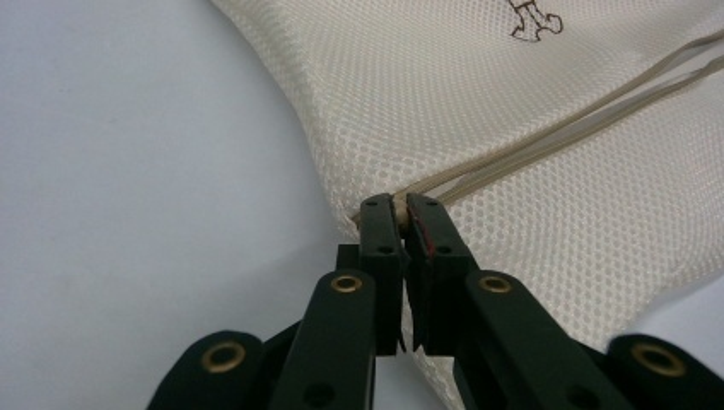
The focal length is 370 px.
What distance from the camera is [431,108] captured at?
0.189m

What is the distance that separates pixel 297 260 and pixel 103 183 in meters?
0.091

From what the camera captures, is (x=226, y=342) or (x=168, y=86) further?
(x=168, y=86)

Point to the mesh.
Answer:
(478, 94)

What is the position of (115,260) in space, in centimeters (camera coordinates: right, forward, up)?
(-9.6, 14.3, -2.1)

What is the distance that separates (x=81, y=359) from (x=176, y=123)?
10.6cm

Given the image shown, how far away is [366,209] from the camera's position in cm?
9.8

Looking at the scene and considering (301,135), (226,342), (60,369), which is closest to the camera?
(226,342)

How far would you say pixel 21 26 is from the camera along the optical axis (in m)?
0.199

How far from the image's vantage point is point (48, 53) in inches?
7.53

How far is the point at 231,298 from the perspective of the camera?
14.0 centimetres

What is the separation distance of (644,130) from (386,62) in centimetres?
14.8

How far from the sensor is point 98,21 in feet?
0.679

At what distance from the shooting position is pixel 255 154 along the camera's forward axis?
0.174 m

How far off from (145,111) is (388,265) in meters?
0.161

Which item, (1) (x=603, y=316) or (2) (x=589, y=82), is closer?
(1) (x=603, y=316)

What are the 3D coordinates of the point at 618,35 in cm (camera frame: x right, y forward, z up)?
(17.3, 24.8, 11.5)

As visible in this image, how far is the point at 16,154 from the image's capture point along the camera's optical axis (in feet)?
0.528
